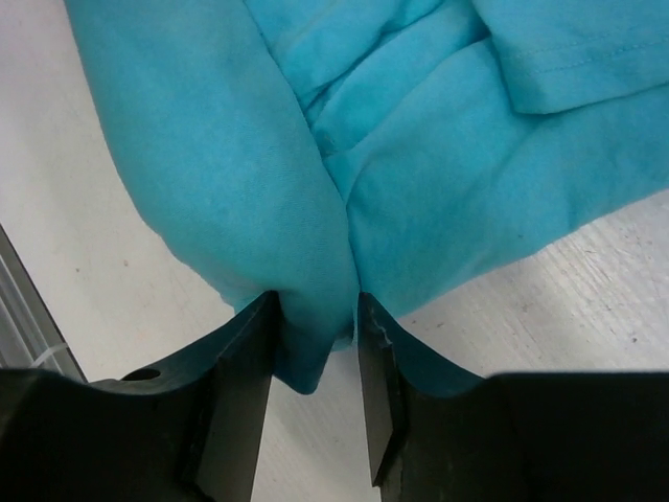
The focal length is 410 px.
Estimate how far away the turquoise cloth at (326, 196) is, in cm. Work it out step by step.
Physical span: about 17.7 cm
Opposite edges: (131, 196), (645, 196)
Span in the image = 645 - 131 = 514 px
Distance = focal length * physical span / span in the image = 410 * 17.7 / 514 = 14.1 cm
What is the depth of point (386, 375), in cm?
7.8
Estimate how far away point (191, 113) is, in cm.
13.3
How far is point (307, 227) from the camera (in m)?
0.137
